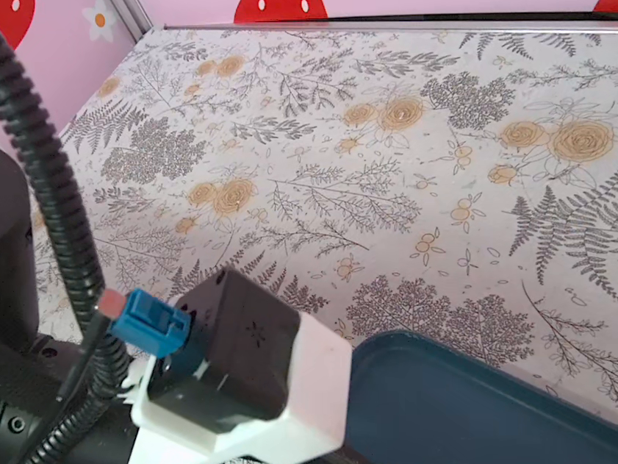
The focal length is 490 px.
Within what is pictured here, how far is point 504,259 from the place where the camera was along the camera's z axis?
0.359 m

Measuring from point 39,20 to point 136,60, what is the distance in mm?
147

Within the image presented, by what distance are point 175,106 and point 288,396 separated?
56.8 cm

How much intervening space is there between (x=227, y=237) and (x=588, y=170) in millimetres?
287

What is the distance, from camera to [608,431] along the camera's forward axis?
0.881 feet

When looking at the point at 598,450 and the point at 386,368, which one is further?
the point at 386,368

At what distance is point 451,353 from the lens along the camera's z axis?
1.033 ft

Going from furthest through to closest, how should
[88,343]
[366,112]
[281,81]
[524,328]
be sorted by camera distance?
1. [281,81]
2. [366,112]
3. [524,328]
4. [88,343]

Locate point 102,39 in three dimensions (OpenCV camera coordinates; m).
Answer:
(-0.341, -0.291, 0.803)

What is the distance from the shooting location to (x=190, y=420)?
0.420ft

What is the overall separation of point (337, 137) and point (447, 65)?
4.66 inches

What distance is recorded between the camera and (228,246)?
17.75 inches

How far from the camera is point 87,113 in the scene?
707mm

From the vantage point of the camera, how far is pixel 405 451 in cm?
29.4

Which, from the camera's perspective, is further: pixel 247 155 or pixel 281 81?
pixel 281 81

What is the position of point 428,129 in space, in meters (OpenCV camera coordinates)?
(0.101, -0.082, 0.460)

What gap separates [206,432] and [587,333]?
0.265m

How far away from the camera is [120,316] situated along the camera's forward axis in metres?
0.119

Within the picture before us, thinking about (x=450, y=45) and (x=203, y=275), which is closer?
(x=203, y=275)

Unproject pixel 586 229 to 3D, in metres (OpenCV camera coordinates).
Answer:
(0.181, 0.001, 0.355)

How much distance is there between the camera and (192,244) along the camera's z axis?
0.469 m

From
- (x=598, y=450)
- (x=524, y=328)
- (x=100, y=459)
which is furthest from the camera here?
(x=524, y=328)

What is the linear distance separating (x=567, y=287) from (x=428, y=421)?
0.121 metres
